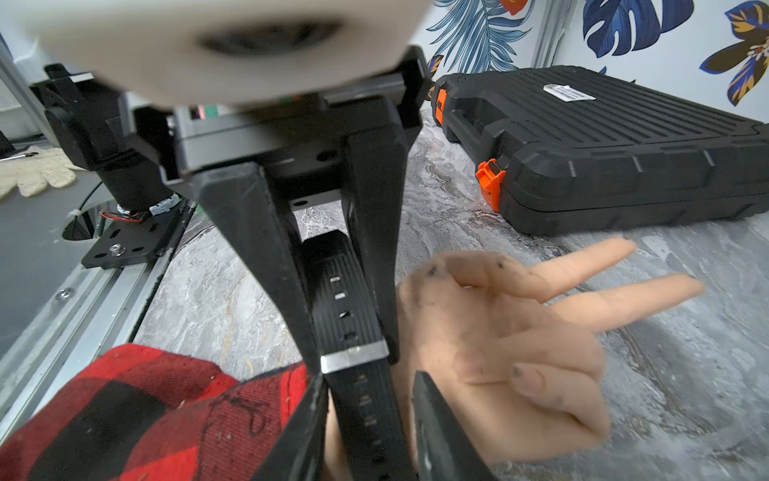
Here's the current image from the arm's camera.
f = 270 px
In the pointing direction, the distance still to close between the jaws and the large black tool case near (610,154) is nineteen centimetres.
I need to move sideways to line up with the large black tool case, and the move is twenty-two centimetres right.
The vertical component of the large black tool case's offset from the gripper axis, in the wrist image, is four centimetres up.
